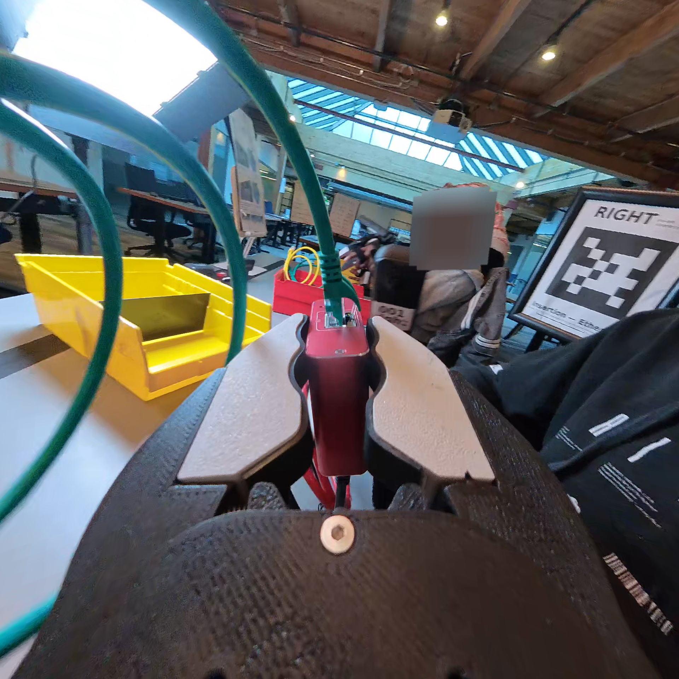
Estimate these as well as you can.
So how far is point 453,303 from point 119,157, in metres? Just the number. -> 6.191
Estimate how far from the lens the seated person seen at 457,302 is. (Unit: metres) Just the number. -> 1.028
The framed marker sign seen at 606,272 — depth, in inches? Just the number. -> 22.6
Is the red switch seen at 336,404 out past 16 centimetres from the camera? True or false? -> False.
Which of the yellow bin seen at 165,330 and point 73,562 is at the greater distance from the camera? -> yellow bin seen at 165,330
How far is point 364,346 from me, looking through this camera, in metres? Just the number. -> 0.106
